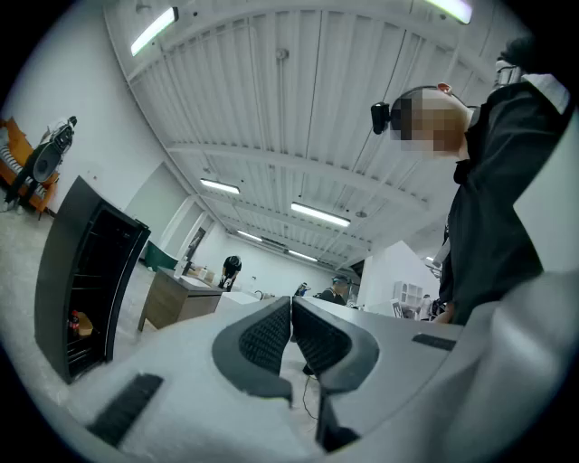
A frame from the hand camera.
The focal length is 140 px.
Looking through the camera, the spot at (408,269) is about 3.17 m away.
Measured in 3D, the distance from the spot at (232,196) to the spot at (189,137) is 1.89 m.
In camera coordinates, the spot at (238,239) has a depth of 5.29 m.
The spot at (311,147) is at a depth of 1.67 m.
